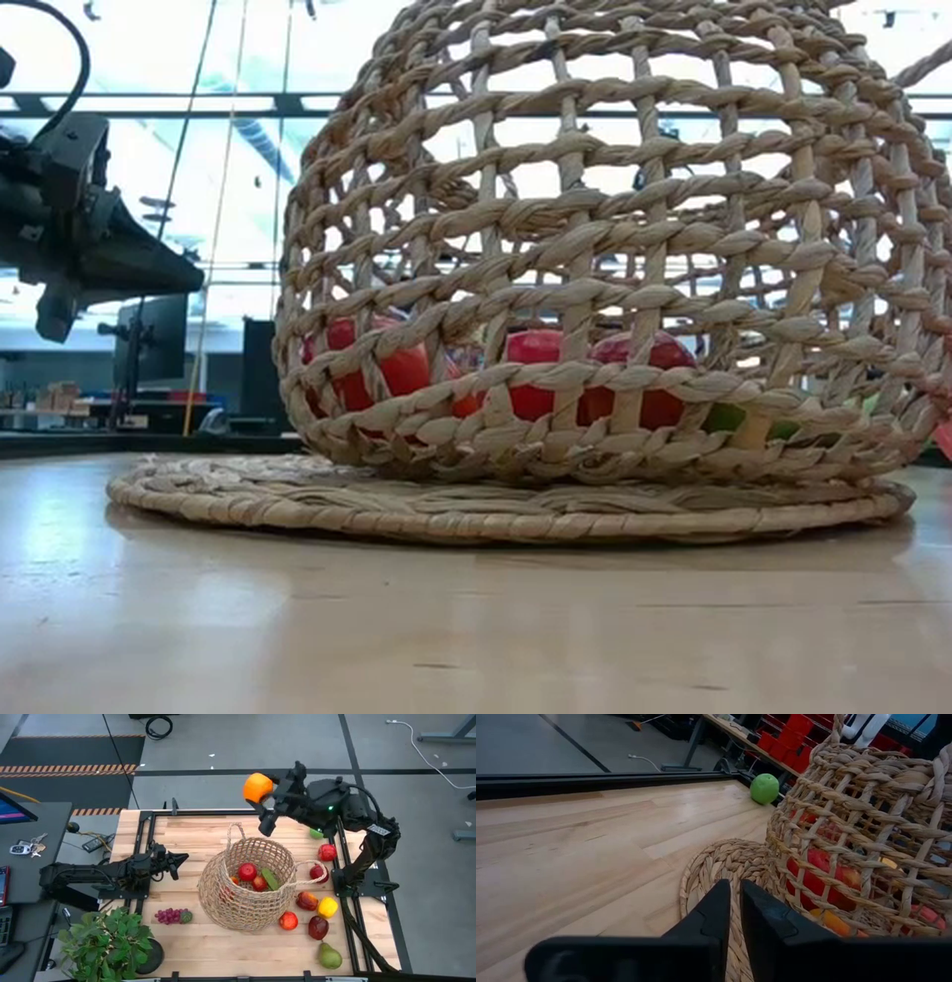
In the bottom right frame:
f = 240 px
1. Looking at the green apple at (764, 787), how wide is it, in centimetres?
8.0 centimetres
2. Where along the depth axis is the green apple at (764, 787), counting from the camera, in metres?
0.660 metres
